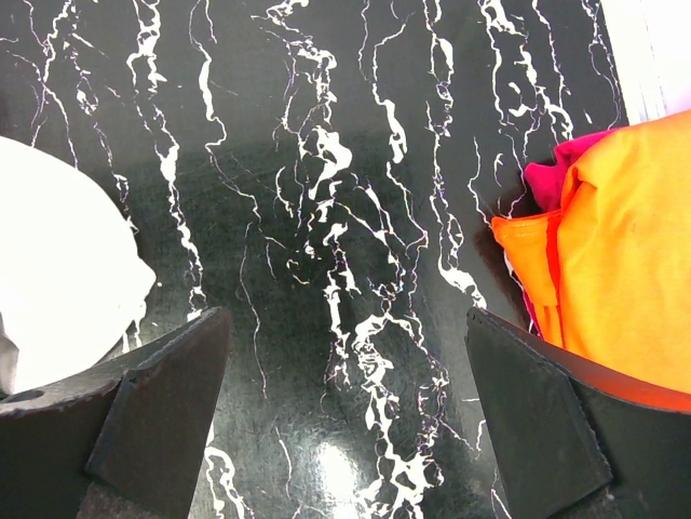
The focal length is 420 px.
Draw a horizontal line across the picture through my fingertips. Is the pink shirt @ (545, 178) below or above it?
In the picture, the pink shirt @ (545, 178) is above the fingertips.
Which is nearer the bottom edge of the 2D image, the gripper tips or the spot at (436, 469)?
The spot at (436, 469) is nearer the bottom of the 2D image than the gripper tips.
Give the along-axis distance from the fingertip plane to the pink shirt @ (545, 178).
Roughly 180 mm ahead of the tips.
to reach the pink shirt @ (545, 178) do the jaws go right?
Yep
